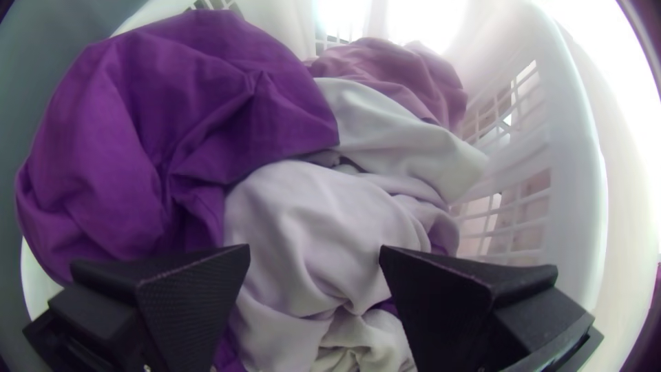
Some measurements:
Q: What's farther from the viewpoint: pixel column 358, row 57 or pixel column 248, row 214?
A: Pixel column 358, row 57.
Q: Report the depth difference of pixel column 327, row 43 with respect to pixel column 407, row 232.
A: 8.0 inches.
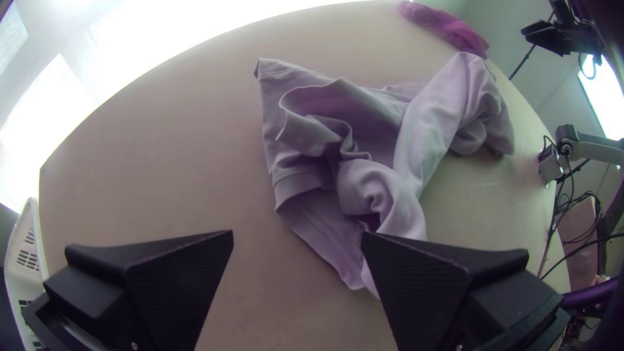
Q: Report the depth difference of pixel column 202, row 31 with respect to pixel column 375, row 110.
A: 7.4 inches.
